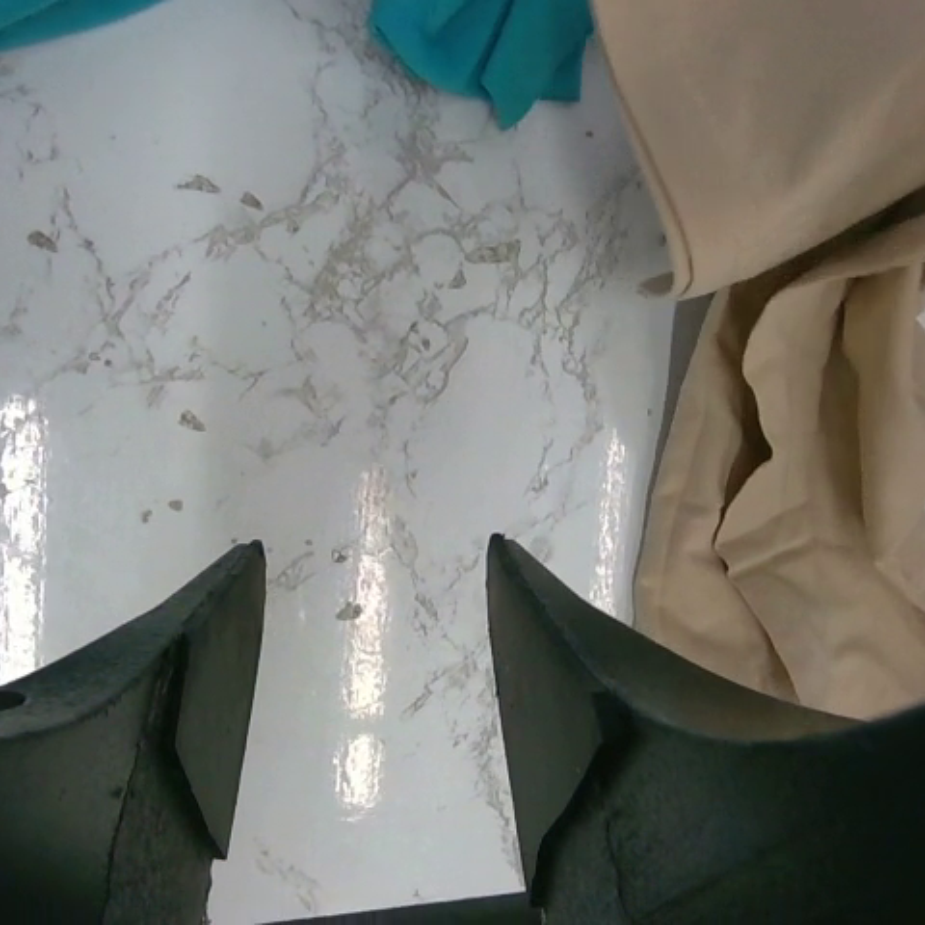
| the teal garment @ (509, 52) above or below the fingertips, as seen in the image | above |
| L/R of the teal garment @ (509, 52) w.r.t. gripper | right |
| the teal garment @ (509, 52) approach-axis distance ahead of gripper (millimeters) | 232 |
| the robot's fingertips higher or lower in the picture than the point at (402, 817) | higher |
